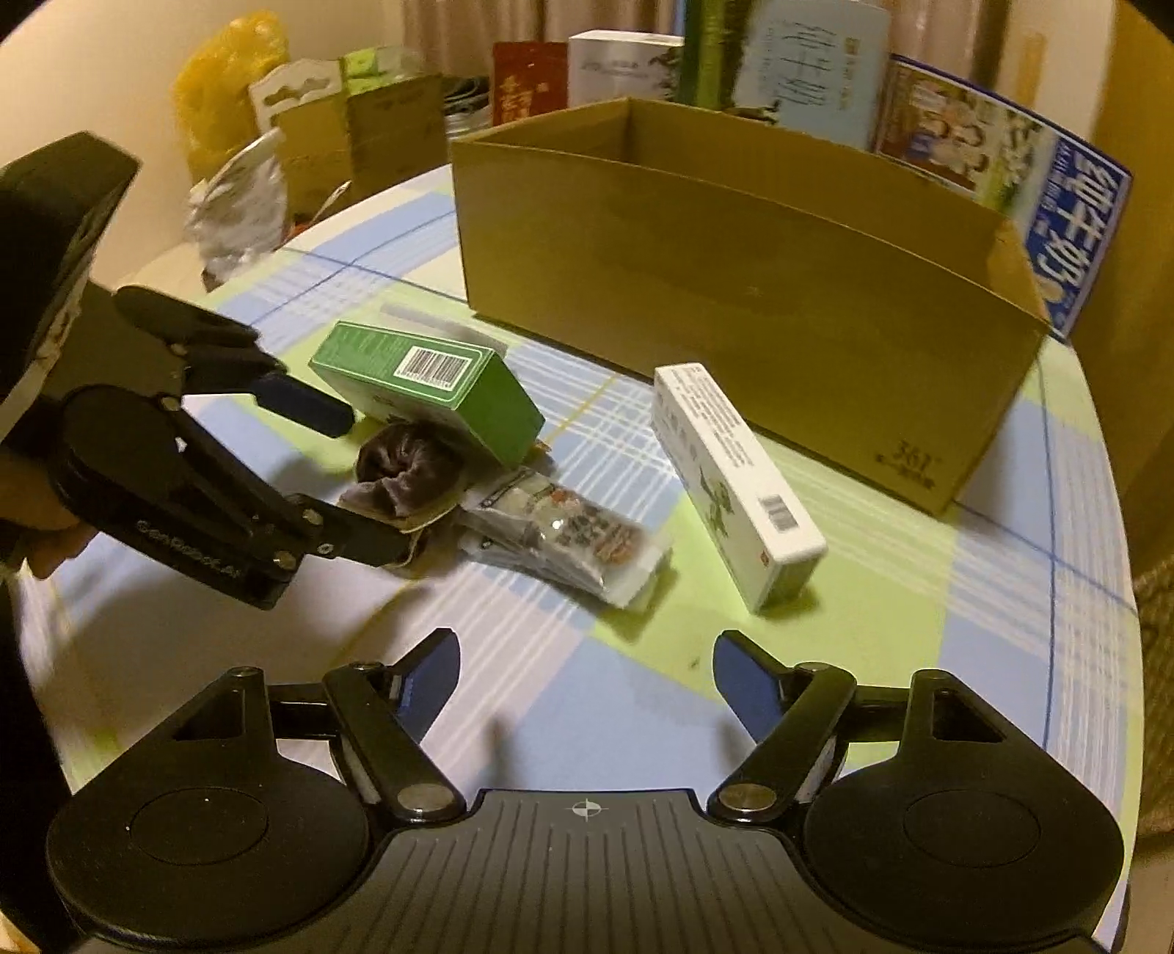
[request] What's the camera depth reading for the snack packet at (580, 544)? Answer in a sentence.
[reply] In this image, the depth of the snack packet at (580, 544) is roughly 8.4 inches.
[request] What's the physical length of the snack packet at (580, 544)? Answer in a sentence.
[reply] The maximum extent of the snack packet at (580, 544) is roughly 3.2 inches.
[request] For a two-finger grasp, how wide is the snack packet at (580, 544)? Answer in a sentence.
[reply] The width of the snack packet at (580, 544) is 1.4 inches.
[request] Quick one: depth of the white carton at (768, 541)? Answer in a sentence.
[reply] Along the camera's viewing axis, the white carton at (768, 541) is 7.8 inches out.
[request] What's the distance to the cardboard box at (862, 310) from the camera position? Answer in a sentence.
[reply] Judging by eye, the cardboard box at (862, 310) is 8.2 inches from the camera.
